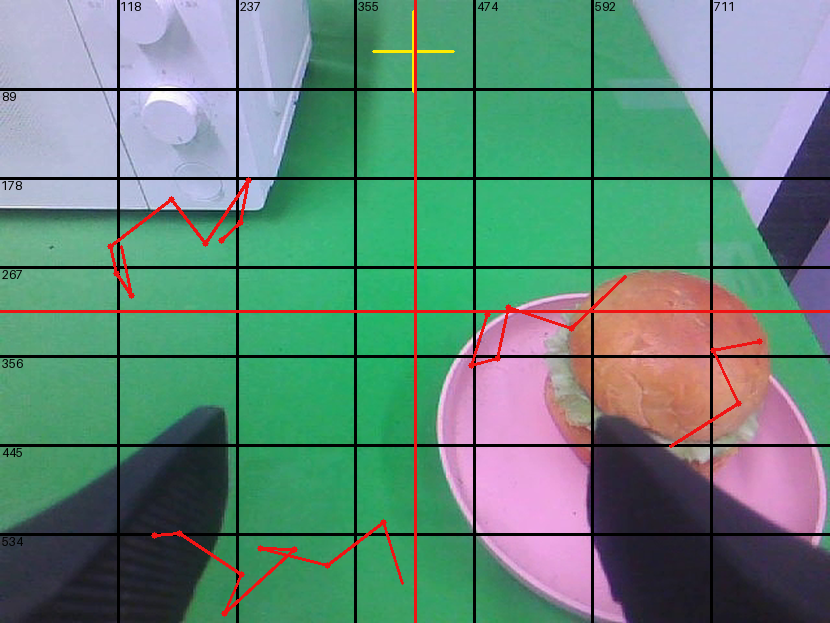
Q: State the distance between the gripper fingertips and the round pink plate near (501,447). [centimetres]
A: Estimated at 27.8 cm.
